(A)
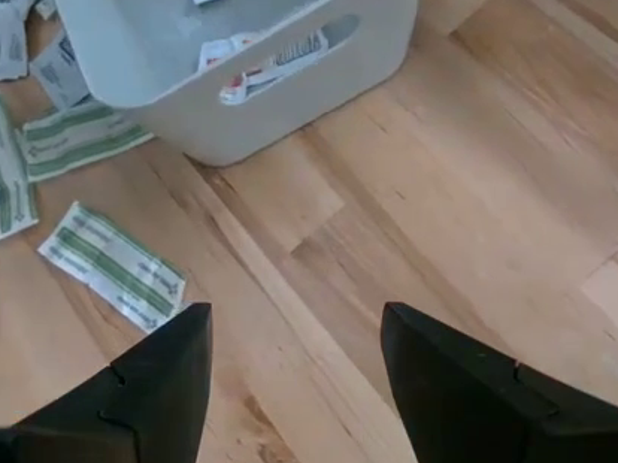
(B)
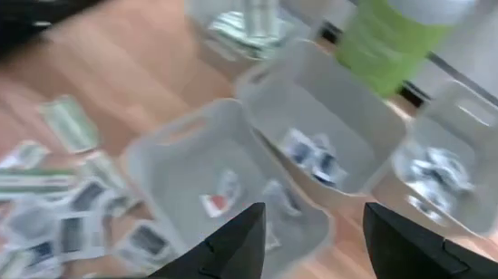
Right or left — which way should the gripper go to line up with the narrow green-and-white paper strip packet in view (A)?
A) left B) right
A) left
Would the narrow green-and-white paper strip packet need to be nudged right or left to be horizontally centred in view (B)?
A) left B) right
B) right
